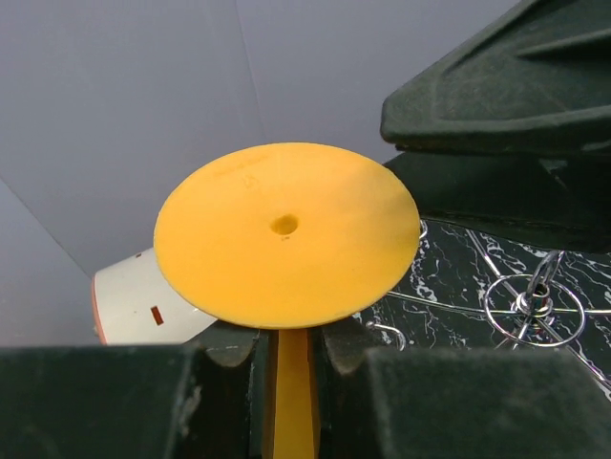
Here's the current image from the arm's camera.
(1) The stem at pixel (291, 402) and the spot at pixel (332, 195): distance? I need it in centimeters. No need to be exact. Digits only.
Solution: 6
(2) The spot at pixel (352, 236) and the spot at pixel (184, 265): distance? I need it in centimeters. No need to be exact. Digits only.
Solution: 4
(3) The spot at pixel (335, 329) and the spot at pixel (434, 215): distance? I need it in centimeters. No need to be exact. Digits only.
Solution: 6
